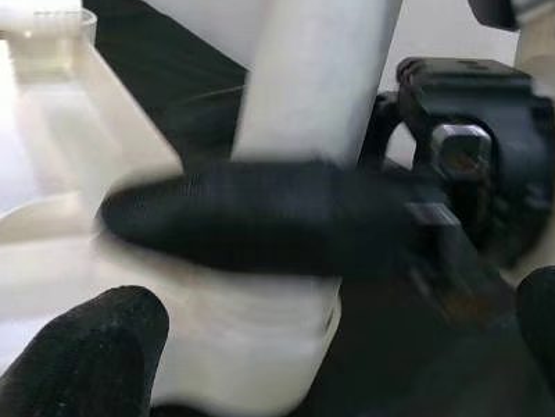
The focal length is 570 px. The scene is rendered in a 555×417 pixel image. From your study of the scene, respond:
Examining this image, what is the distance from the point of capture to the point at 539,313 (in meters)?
0.091

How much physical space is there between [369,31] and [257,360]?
0.436 ft

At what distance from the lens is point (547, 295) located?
89 millimetres

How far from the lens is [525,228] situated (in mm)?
131

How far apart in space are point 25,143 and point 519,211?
0.296 metres

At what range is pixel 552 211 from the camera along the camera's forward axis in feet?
0.422

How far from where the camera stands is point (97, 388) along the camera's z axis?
0.070 metres

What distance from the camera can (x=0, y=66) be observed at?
1.230 feet

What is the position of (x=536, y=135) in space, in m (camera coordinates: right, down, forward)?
(0.058, -0.016, 0.126)

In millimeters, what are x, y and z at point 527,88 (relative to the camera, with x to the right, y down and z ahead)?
(58, -28, 129)

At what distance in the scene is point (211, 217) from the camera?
0.115m

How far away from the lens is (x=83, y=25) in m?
0.385

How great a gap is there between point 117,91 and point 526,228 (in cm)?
30.0

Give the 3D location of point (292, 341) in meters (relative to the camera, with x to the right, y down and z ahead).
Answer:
(0.006, 0.051, 0.217)

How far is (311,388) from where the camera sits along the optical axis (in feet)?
0.868

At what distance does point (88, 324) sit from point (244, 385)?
0.534ft
